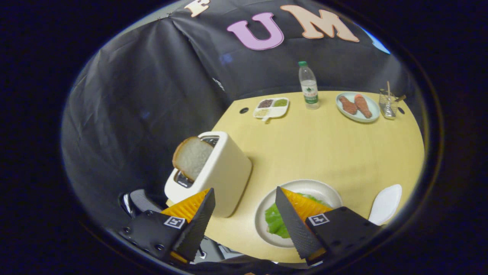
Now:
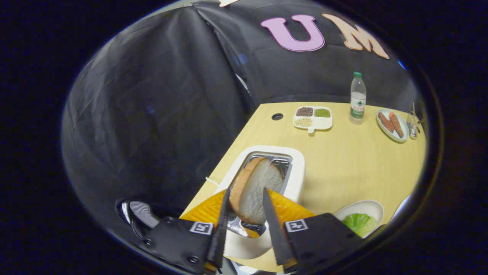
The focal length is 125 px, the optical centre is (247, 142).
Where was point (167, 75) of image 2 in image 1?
[152, 86]
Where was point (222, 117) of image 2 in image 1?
[202, 115]
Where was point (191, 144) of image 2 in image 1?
[177, 140]
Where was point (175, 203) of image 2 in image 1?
hidden
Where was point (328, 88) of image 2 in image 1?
[294, 80]
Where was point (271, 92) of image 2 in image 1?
[243, 89]
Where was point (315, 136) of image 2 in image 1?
[270, 123]
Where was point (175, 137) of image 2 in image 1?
[163, 135]
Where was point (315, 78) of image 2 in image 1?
[280, 73]
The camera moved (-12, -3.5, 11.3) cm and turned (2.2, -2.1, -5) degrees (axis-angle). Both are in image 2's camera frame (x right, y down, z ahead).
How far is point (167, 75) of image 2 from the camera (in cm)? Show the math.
Match in image 1: (152, 86)
Lens distortion: too large to triangulate
Estimated depth ≈ 40.2 cm
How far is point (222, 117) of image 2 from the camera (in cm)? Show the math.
Match in image 1: (202, 115)
Lens distortion: too large to triangulate
Estimated depth ≈ 70.0 cm
